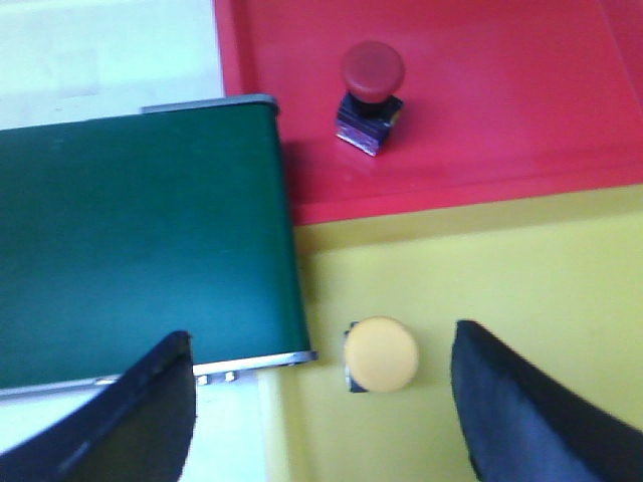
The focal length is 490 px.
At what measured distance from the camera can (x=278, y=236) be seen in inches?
10.84

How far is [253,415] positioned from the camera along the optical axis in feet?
1.030

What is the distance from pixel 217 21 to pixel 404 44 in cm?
14.5

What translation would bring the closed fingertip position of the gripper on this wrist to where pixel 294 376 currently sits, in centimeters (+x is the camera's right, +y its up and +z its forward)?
(-1.8, -6.2, 20.2)

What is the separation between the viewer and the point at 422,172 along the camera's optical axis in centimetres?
36.0

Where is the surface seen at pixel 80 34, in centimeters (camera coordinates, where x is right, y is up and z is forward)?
(-18.6, 15.3, 39.2)

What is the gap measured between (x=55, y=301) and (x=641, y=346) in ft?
1.177

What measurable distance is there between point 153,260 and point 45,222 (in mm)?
64

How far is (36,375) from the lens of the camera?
0.253 meters

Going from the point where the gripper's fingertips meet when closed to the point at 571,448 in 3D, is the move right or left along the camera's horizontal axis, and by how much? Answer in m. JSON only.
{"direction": "right", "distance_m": 0.030}

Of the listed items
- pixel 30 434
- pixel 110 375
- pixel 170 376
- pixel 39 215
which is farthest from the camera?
pixel 30 434

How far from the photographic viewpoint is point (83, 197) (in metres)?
0.280

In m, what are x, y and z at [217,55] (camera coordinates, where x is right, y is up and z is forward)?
(-0.078, 0.135, 0.388)

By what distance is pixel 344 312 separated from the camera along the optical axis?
1.089 feet

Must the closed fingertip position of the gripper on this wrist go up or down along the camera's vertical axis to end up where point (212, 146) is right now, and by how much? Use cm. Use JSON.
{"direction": "up", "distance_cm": 8.1}

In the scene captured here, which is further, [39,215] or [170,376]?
[39,215]

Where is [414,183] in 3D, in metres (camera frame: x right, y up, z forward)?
(0.070, 0.033, 0.358)

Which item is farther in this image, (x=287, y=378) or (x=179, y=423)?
(x=287, y=378)

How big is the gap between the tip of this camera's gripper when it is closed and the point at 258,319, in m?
0.151

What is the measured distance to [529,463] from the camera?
7.8cm

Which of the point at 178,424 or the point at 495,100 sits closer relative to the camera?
the point at 178,424

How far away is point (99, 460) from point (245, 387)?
261mm

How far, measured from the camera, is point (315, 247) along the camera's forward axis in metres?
0.338

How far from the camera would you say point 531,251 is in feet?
1.135

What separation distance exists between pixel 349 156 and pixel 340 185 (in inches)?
0.95

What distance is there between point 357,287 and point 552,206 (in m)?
0.144

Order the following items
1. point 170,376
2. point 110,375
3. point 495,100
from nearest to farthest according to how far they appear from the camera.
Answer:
point 170,376 → point 110,375 → point 495,100
